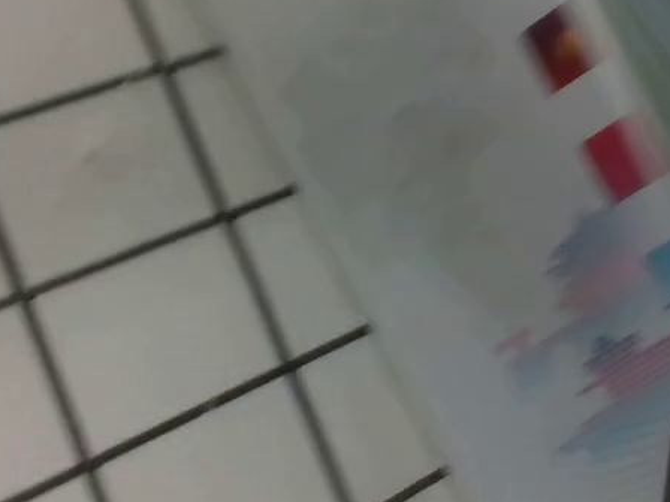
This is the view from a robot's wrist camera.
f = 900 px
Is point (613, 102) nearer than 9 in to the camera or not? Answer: no
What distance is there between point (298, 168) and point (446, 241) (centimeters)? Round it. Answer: About 5 cm.
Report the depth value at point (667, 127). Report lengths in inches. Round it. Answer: That's 12 in.
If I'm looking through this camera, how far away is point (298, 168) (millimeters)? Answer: Maybe 258 mm.
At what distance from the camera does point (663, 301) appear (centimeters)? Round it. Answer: Roughly 29 cm from the viewpoint.
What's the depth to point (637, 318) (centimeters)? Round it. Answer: That's 28 cm.
